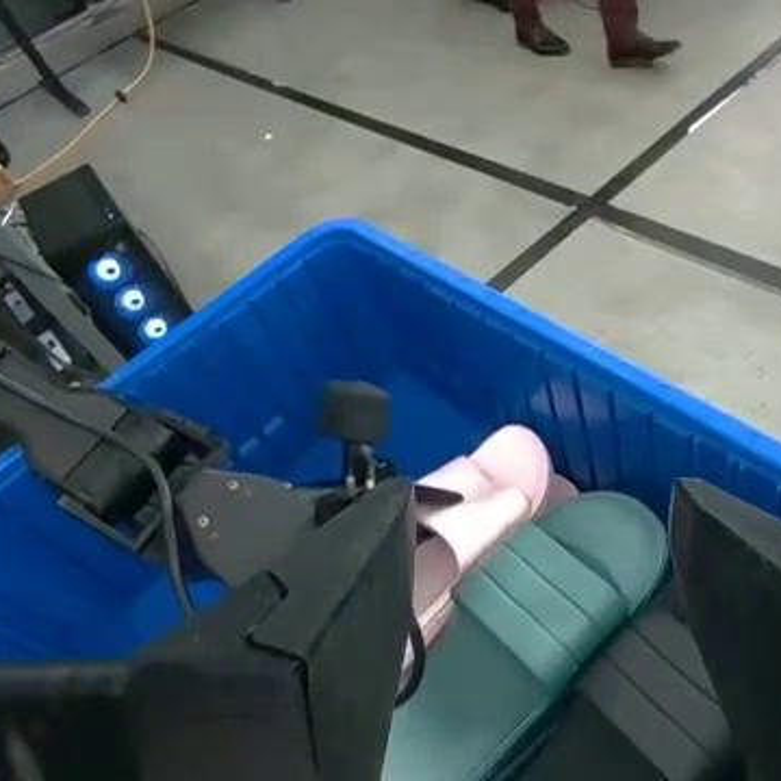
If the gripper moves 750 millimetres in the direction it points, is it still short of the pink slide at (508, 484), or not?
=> Nope.
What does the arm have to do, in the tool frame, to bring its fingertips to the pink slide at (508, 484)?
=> 1 millimetre to the left, then 198 millimetres down, then 372 millimetres forward.
